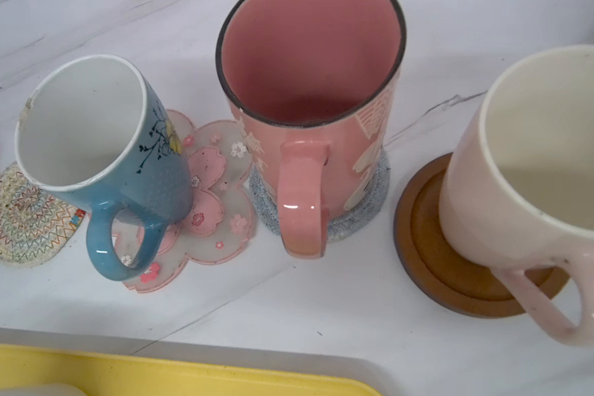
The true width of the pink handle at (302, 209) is 2 cm.
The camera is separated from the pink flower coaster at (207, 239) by 27 cm.
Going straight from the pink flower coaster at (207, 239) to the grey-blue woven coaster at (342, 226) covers 10 cm.
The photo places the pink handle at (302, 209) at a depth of 14 cm.
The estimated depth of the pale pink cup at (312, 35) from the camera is 20 cm.
